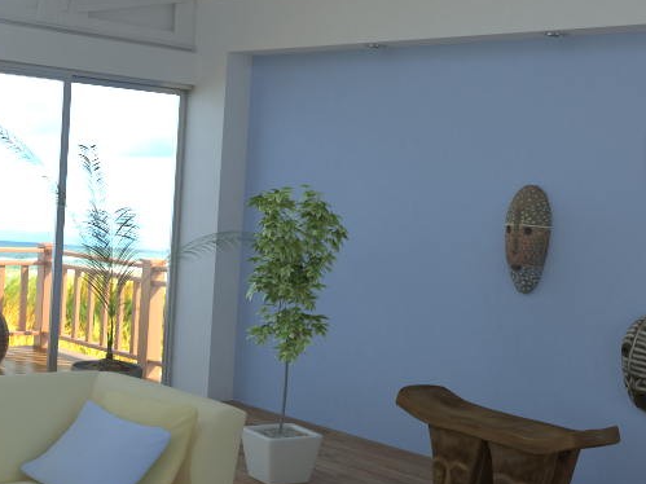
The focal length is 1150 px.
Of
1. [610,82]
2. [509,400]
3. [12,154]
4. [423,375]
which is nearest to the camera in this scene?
[610,82]

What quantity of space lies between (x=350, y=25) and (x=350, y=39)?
8cm

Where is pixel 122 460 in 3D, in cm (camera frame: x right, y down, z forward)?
(-64, 70, 368)

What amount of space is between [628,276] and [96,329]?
3.40 meters

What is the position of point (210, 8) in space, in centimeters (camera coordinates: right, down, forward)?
(-71, -148, 726)

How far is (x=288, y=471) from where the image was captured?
5.36 m

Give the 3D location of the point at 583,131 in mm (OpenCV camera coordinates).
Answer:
(1238, -527, 5441)

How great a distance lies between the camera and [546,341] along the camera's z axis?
5585 millimetres

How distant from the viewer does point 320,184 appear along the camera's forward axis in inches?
267

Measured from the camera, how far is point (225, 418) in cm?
384

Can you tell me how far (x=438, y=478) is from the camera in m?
5.09

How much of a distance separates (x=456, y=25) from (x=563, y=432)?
215 cm

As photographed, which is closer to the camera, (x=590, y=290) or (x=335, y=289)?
(x=590, y=290)

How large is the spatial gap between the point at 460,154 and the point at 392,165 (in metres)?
0.49

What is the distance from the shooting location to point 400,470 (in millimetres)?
5803

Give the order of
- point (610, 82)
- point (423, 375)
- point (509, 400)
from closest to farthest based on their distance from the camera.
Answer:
1. point (610, 82)
2. point (509, 400)
3. point (423, 375)

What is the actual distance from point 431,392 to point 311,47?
7.46 ft

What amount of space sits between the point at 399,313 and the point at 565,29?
1.85 metres

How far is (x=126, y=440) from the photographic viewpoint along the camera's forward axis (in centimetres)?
374

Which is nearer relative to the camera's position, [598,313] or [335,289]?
[598,313]

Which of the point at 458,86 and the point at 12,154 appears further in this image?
the point at 12,154

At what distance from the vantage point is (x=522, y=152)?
5706mm

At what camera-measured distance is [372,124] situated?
6476mm
